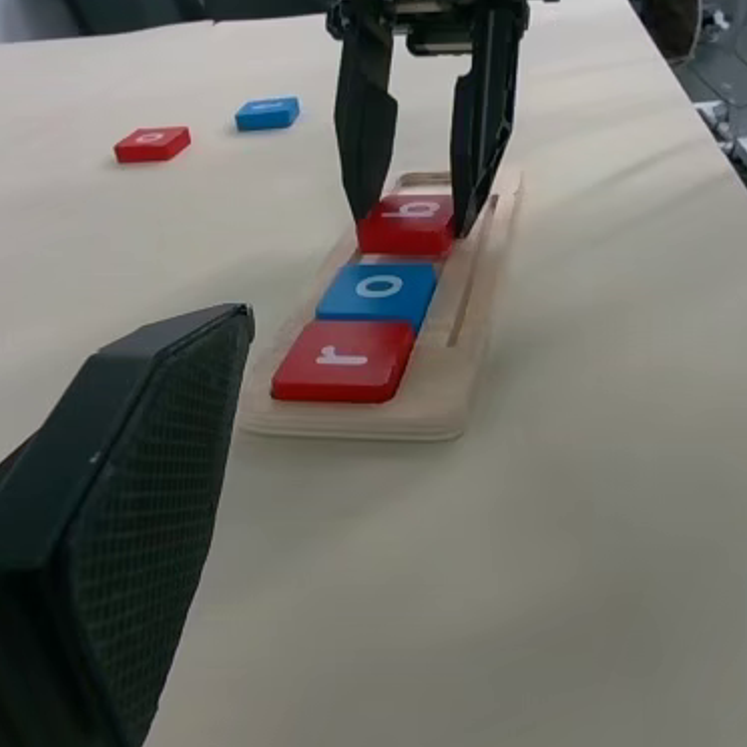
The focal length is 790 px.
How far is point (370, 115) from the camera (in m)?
0.259
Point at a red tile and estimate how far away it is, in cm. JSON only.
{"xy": [346, 362], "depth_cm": 19.7}
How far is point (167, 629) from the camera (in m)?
0.075
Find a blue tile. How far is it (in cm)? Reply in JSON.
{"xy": [368, 292], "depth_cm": 22.7}
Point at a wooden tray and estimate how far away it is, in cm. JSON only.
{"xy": [430, 408], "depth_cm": 18.7}
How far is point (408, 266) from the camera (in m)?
0.236
